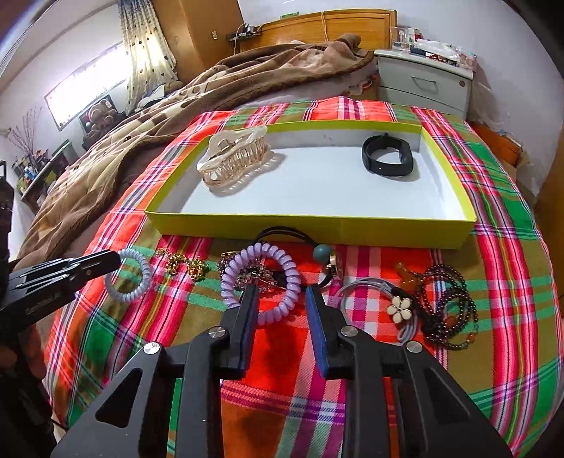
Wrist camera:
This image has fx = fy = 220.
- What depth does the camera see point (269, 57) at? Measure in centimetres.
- Relative to the camera, point (269, 57) sits at a depth of 98.3 cm.
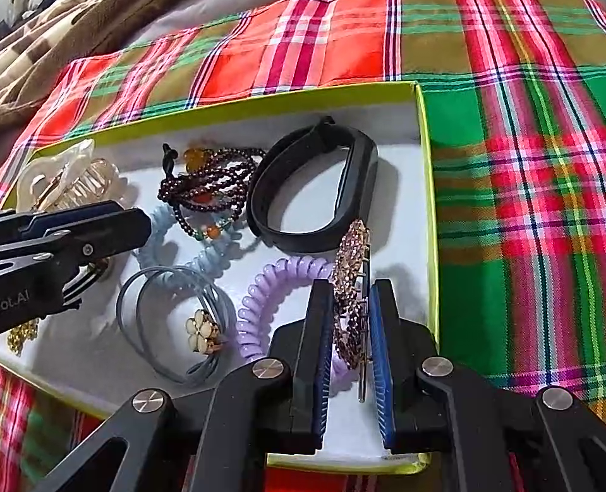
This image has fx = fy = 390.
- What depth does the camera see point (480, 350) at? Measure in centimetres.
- Relative to the camera, point (480, 350) sits at a depth of 12.4 cm.
